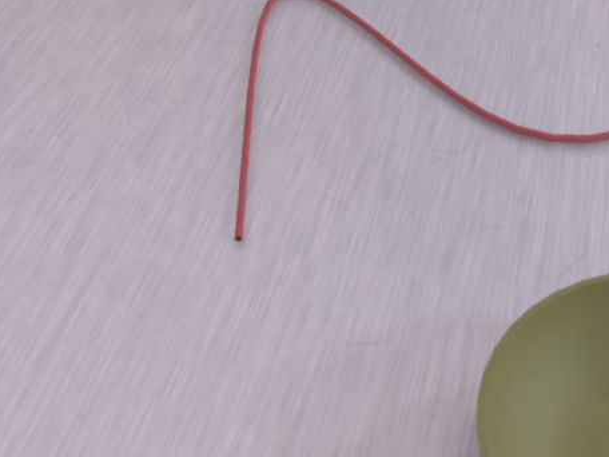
Along the camera's viewing axis, pixel x=598, y=246 is 46.1 cm out.
The z-distance from the camera to pixel x=16, y=376 is 44.2 cm.
The camera is separated from pixel x=381, y=14 by 60.6 cm.
From where the picture was taken, pixel x=147, y=414 is about 42.1 cm away.
